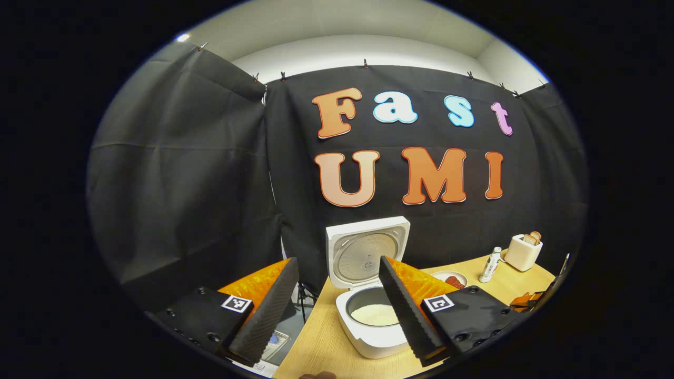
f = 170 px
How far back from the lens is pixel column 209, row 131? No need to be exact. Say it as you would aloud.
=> Twenty inches
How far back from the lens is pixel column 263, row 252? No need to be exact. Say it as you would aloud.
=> Twenty-nine inches
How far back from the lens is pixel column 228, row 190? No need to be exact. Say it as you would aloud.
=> Twenty-three inches
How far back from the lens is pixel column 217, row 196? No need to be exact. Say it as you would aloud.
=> Twenty-one inches
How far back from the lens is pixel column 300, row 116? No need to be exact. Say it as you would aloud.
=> Thirty-three inches
